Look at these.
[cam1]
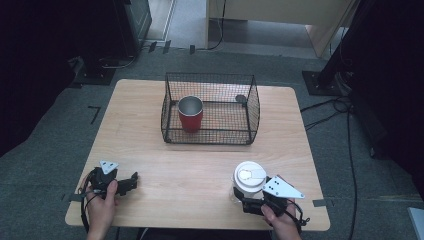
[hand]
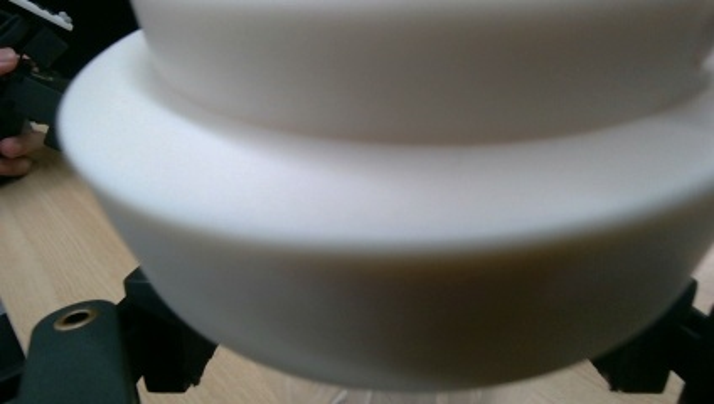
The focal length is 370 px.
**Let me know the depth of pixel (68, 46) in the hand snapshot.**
12.8 inches.

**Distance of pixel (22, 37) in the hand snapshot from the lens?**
11.8 inches.

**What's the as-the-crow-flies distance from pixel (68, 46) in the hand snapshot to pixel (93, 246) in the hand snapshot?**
7.5 inches.

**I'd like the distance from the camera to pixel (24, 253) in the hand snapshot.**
10.7 inches.

